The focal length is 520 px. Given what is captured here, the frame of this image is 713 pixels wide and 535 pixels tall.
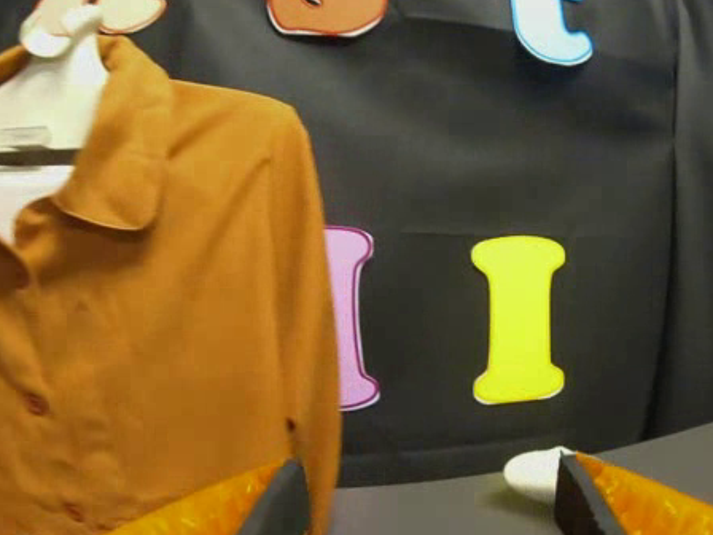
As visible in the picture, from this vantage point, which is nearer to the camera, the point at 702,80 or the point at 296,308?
the point at 296,308

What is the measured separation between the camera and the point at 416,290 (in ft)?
2.708

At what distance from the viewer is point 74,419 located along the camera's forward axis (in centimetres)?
28.9

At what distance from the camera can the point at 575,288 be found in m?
0.891

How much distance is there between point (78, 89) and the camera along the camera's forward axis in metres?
0.314

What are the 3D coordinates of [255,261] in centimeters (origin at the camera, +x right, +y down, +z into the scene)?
(-6.4, -0.4, 32.3)

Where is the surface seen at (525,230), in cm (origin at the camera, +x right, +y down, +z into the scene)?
(29.2, -7.4, 86.6)

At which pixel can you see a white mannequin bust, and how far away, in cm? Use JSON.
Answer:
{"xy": [29, 121], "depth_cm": 30.0}

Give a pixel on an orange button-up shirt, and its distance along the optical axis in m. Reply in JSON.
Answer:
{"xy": [89, 320], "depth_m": 0.295}

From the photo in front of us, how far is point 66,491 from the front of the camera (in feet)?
0.932

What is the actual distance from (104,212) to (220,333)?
0.361ft

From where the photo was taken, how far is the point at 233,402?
306 mm

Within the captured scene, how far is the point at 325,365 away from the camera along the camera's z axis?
13.80 inches

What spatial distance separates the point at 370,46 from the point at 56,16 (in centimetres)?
54.6

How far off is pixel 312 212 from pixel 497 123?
2.032ft

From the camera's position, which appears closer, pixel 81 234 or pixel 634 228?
pixel 81 234

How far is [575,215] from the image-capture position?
0.888 metres

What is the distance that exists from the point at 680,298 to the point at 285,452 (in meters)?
0.924
